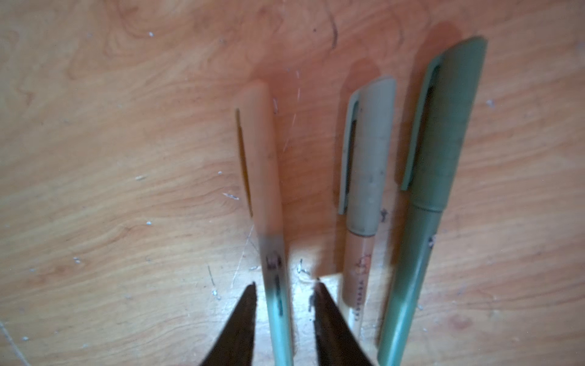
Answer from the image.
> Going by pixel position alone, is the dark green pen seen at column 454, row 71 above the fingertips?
yes
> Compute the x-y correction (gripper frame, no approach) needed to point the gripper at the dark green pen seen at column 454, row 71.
right: 5.9 centimetres / up: 8.7 centimetres
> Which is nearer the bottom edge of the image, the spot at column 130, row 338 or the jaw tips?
the spot at column 130, row 338
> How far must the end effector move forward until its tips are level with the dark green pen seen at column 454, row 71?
about 1.8 centimetres
